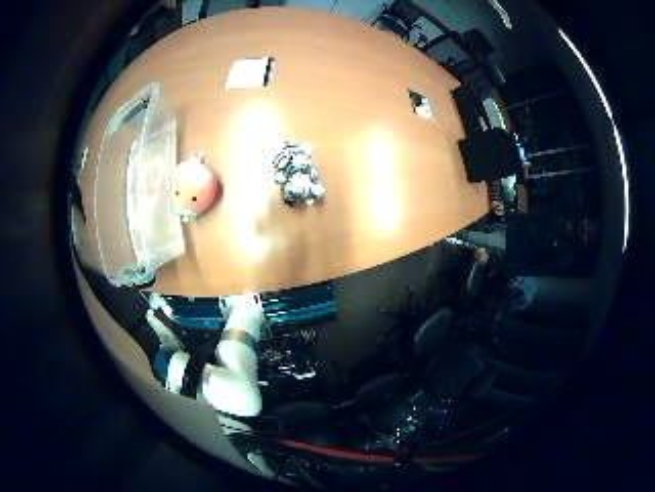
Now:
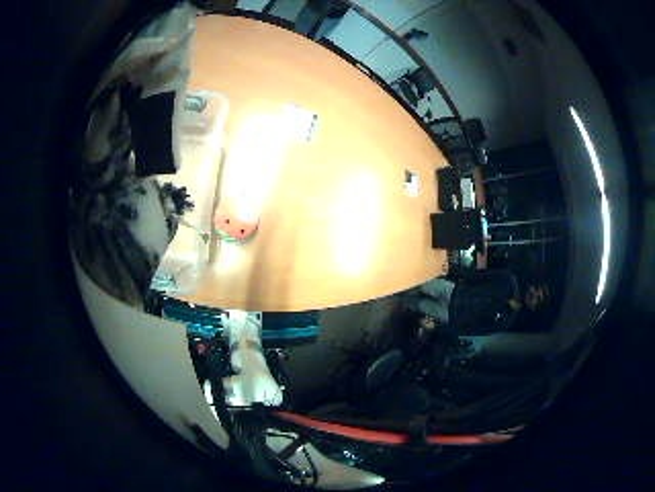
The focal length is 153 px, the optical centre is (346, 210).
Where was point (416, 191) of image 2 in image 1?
[432, 116]
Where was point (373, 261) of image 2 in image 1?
[393, 206]
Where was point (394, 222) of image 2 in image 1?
[411, 152]
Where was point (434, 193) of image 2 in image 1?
[456, 117]
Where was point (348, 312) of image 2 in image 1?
[388, 273]
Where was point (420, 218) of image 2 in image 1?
[445, 147]
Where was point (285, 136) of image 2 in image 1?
[238, 89]
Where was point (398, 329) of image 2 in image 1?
[445, 282]
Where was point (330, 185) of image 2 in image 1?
[306, 120]
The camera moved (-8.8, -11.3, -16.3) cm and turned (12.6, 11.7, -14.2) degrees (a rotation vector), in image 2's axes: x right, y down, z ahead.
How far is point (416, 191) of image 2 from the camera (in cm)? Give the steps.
In image 1: (432, 116)
Lens distortion: too large to triangulate
Depth ≈ 101.6 cm
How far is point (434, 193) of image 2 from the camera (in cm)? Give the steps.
In image 1: (456, 117)
Lens distortion: too large to triangulate
Depth ≈ 122.2 cm
